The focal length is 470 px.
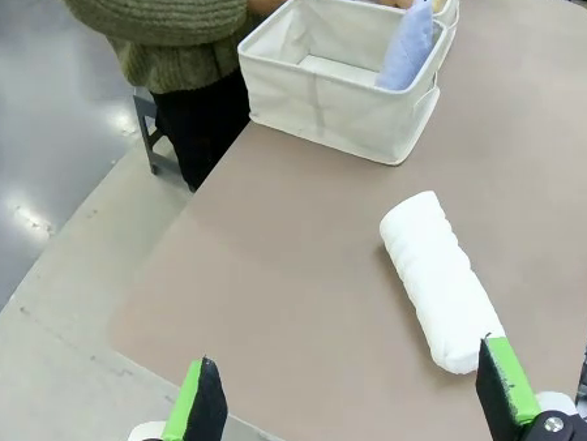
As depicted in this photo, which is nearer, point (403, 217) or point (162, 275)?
point (403, 217)

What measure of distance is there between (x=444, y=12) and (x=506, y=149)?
0.258 meters

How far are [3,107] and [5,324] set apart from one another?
1.523 metres

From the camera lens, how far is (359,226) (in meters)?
0.650

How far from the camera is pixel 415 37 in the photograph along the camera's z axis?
656mm

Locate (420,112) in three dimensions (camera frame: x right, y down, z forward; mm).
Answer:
(200, -170, 715)

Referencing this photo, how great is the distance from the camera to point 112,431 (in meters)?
1.322

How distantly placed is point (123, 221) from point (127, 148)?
445 millimetres

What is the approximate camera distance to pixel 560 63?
2.765ft

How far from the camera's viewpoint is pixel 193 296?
1.998ft

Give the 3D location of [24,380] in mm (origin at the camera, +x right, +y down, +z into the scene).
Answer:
(-963, 567, 1432)

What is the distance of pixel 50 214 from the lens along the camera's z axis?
74.53 inches

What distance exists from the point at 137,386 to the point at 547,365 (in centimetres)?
126.8

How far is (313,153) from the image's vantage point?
0.738 meters

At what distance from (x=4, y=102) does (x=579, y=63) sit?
290.2 centimetres

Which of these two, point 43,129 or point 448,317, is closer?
point 448,317

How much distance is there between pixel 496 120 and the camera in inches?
29.61

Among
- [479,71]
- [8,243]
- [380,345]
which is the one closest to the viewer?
[380,345]

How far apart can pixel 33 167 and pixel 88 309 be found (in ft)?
3.077

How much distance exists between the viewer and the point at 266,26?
74.4 centimetres

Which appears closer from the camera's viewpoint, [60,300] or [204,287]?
[204,287]

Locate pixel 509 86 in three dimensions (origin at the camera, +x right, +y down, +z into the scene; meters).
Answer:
(0.405, -0.253, 0.803)

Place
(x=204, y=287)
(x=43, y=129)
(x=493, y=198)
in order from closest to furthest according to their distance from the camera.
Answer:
(x=204, y=287)
(x=493, y=198)
(x=43, y=129)
